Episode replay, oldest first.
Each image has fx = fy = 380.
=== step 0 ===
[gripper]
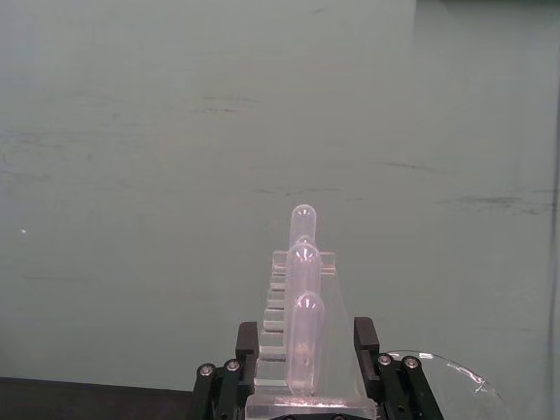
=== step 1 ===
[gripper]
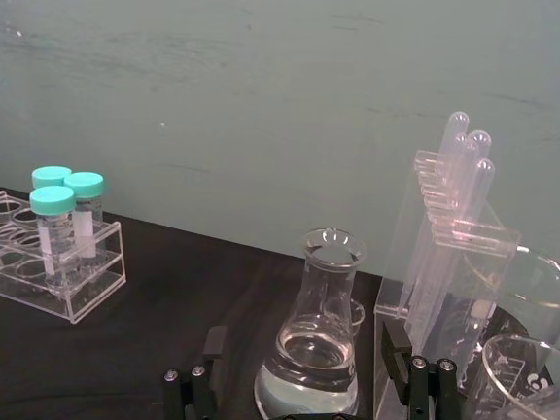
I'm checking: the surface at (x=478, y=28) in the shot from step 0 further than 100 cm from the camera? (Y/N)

N.

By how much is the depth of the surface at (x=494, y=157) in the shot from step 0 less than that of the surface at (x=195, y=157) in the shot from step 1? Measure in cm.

22.9

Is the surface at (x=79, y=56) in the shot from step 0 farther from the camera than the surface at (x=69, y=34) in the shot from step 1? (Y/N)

N.

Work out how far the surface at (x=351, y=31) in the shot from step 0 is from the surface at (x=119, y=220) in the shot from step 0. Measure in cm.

47.4

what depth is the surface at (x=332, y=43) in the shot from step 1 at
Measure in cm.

63.2

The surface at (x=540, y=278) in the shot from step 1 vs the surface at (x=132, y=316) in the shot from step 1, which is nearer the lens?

surface at (x=132, y=316) in the shot from step 1

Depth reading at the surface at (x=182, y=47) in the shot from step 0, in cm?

56.0

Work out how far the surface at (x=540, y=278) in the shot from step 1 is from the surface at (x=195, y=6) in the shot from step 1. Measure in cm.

80.9

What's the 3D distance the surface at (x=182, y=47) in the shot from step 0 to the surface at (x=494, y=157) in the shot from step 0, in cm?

49.8

